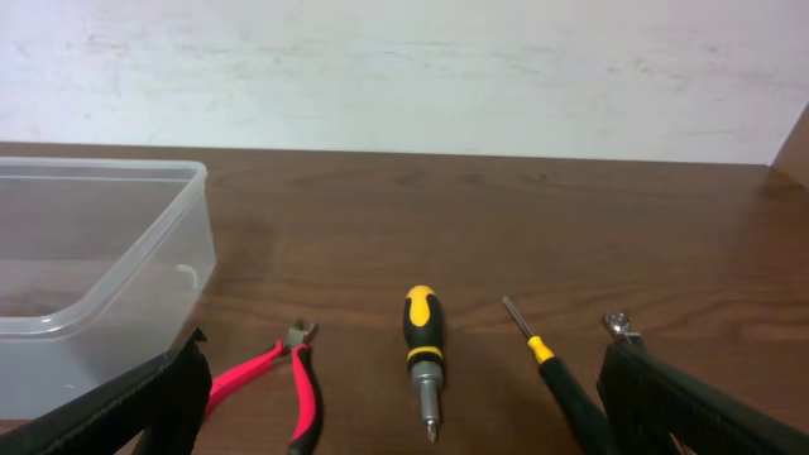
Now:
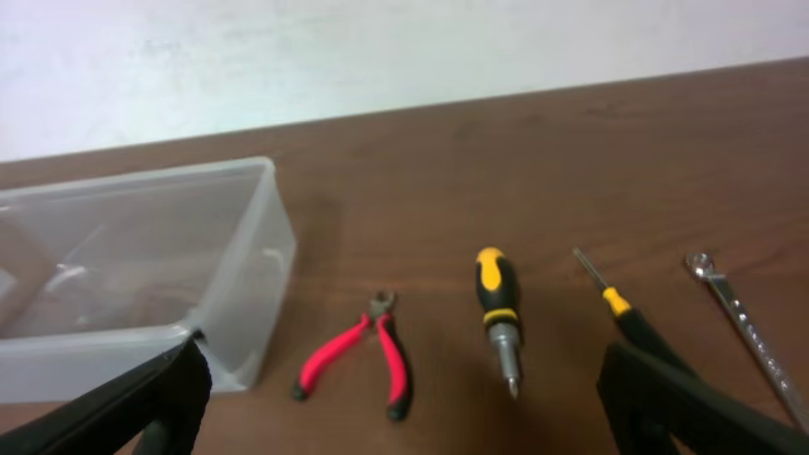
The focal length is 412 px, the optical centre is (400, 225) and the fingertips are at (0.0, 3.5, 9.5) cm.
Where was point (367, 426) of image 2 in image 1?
out of view
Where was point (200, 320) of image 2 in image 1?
[77, 319]
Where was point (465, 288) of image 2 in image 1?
[390, 325]
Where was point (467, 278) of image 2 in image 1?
[393, 315]
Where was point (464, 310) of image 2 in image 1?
[387, 347]
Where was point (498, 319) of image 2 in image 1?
[423, 356]
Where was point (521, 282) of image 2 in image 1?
[448, 323]
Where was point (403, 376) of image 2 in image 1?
[313, 410]
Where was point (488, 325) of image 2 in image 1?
[412, 362]
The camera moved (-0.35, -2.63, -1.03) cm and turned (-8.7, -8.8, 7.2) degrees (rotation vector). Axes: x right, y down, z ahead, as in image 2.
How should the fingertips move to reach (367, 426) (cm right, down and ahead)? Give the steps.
Match in image 1: out of view, so can't triangulate
Depth by eye ≈ 27.6 cm
Right of the camera ≈ -2.3 cm
Down from the camera ≈ 13.6 cm
From the fingertips = (right, down, depth) − fingertips = (-2.3, 13.6, 27.6) − (0.0, 3.5, 9.5) = (-2.3, 10.1, 18.1) cm
Between the fingers? no
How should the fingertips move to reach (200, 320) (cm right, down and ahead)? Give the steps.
Match in image 1: (77, 319)
Lens distortion: small
Without the rotation = (77, 319) rotated by (8.7, 8.8, -7.2) degrees = (184, 280)
Parallax in y = 280 − 320 = -40 px
Pixels from centre = 280 − 225 = 55 px
Depth = (focal length × move down − pixels from centre × move ahead) / parallax = (412 × (-2.63) − 55 × (-1.03)) / (-40) = (-1083.56 − (-56.65)) / (-40) = -1026.91 / (-40) = 25.7 cm
Right of the camera = (x − centre x) × depth / focal length = (200 − 400) × 25.7 / 412 = -12.5 cm
Down from the camera = (y − centre y) × depth / focal length = (320 − 225) × 25.7 / 412 = 5.9 cm
From the fingertips = (right, down, depth) − fingertips = (-12.5, 5.9, 25.7) − (0.0, 3.5, 9.5) = (-12.5, 2.4, 16.2) cm
Between the fingers? no
